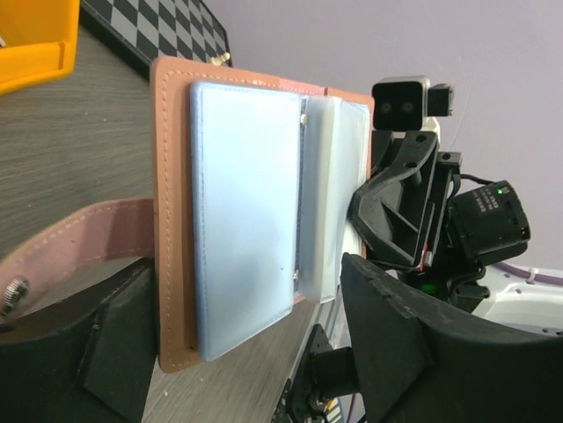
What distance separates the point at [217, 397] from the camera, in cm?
36.4 cm from the camera.
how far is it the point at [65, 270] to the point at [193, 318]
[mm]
Around 43 mm.
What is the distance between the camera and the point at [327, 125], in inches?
About 6.6 in from the camera.
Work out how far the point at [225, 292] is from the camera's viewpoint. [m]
Somewhere near 0.133 m.
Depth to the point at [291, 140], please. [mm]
It's roughly 156 mm from the lens.
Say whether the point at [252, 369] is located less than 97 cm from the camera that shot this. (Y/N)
Y.
